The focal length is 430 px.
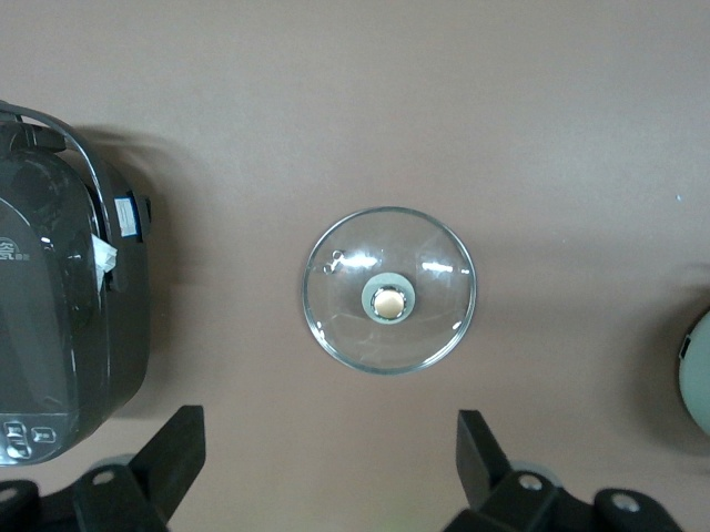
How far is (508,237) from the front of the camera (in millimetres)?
589

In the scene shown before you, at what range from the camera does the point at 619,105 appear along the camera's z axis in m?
0.555

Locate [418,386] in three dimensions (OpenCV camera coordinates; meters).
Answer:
(0.088, 0.170, 0.631)

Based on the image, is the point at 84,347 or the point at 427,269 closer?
the point at 84,347

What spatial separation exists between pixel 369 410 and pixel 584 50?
0.568 metres

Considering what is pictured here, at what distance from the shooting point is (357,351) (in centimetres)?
62.0

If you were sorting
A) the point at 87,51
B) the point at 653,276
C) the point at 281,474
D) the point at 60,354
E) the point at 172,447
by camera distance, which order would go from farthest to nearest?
the point at 281,474 → the point at 653,276 → the point at 87,51 → the point at 60,354 → the point at 172,447

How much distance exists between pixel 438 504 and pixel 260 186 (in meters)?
0.550

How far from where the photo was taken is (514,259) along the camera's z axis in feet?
1.950

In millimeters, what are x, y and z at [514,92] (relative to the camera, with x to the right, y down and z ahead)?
(202, -232, 555)

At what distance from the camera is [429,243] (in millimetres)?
591

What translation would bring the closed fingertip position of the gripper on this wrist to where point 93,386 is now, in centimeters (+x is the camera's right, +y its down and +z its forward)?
(-27.5, 6.2, 29.5)

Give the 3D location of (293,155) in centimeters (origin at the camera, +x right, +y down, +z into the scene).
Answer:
(-8.7, -15.4, 57.5)

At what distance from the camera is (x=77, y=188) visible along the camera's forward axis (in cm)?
44.5

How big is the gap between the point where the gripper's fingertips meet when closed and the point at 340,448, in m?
0.530

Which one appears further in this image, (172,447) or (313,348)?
(313,348)

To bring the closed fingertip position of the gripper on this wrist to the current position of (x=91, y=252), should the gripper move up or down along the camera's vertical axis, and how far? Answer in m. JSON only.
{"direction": "up", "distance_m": 0.081}

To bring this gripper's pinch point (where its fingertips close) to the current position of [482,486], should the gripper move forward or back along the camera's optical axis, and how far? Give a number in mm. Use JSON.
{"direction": "back", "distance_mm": 42}

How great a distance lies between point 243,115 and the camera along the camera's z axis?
56.7 centimetres

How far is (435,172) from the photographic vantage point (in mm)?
576

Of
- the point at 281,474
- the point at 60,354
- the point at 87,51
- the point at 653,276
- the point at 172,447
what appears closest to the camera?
the point at 172,447

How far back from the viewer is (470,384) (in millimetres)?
628

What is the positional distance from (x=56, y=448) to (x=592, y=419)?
0.694m

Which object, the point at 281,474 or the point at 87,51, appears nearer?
the point at 87,51

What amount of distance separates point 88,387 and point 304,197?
0.336 m

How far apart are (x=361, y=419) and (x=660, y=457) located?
1.491ft

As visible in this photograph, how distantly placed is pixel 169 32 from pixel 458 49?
0.373 metres
